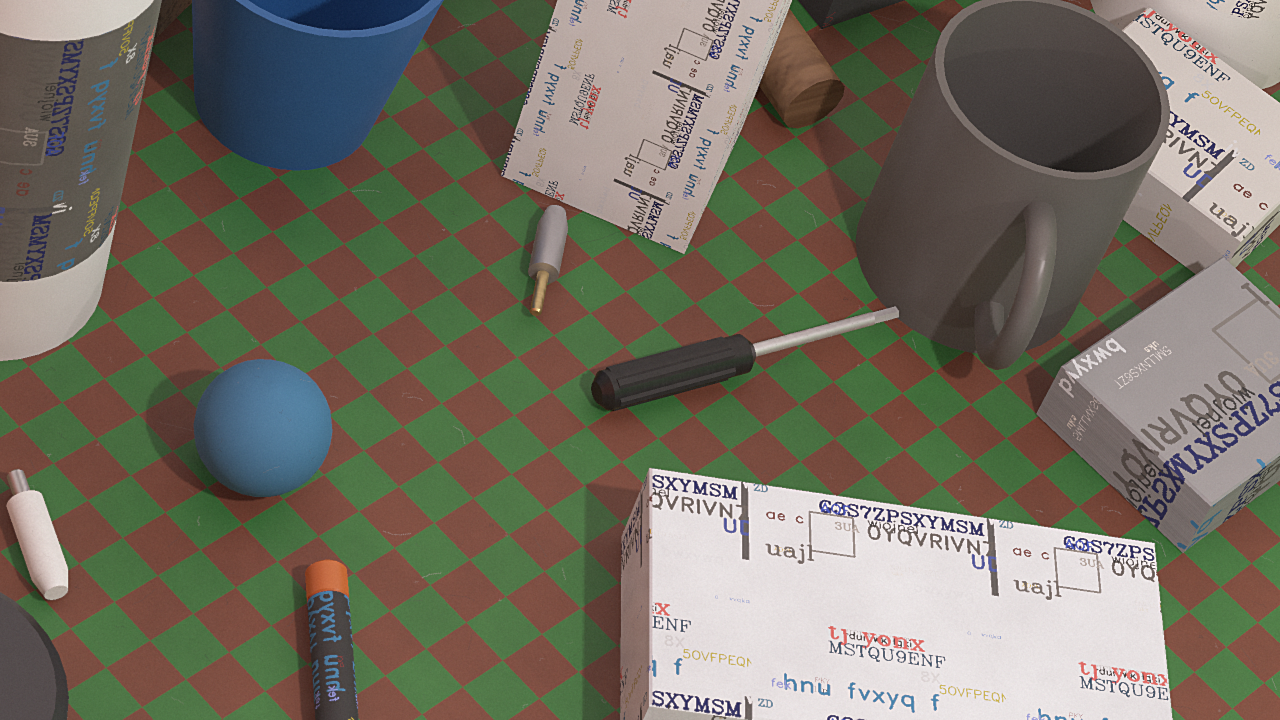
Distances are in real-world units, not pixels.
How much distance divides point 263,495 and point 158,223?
121 millimetres

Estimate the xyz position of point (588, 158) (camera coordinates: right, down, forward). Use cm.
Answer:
(-1.7, -6.8, 126.4)

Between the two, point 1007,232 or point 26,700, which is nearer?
point 26,700

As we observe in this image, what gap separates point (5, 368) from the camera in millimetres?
1185

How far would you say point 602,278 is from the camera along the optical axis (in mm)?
1267

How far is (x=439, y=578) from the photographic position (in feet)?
3.855

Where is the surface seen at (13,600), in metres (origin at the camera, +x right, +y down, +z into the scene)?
(-0.182, 0.070, 1.095)

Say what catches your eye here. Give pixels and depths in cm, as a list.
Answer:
- plug (37, 537): 113.5 cm
- box (1180, 404): 125.6 cm

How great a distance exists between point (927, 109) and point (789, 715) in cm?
22.6

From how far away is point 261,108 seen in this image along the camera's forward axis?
4.050 ft

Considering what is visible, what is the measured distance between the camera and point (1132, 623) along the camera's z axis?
3.870ft

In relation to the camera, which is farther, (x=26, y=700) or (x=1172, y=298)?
(x=1172, y=298)

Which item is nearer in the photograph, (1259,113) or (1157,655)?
(1157,655)

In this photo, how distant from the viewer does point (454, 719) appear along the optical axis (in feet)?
3.754

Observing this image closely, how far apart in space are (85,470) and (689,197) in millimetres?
229

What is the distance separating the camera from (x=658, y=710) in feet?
3.671

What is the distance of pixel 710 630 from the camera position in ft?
3.736

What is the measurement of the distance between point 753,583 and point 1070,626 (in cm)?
10.2
